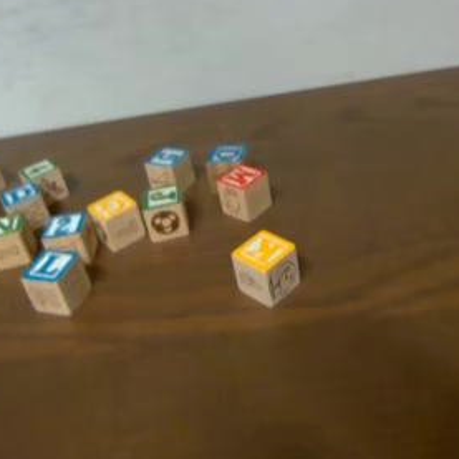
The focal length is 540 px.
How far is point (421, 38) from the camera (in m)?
0.60
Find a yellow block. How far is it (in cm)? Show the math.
Pixel: (265, 249)
Opposite edges: (247, 264), (281, 237)
Size in the image = √((281 - 247)² + (264 - 237)²) = 43 px
Physical size ≈ 2.8 cm
Depth = focal length · physical size / size in the image = 540 · 2.8 / 43 = 35.2 cm
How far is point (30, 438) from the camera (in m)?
0.28
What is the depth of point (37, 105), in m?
0.62
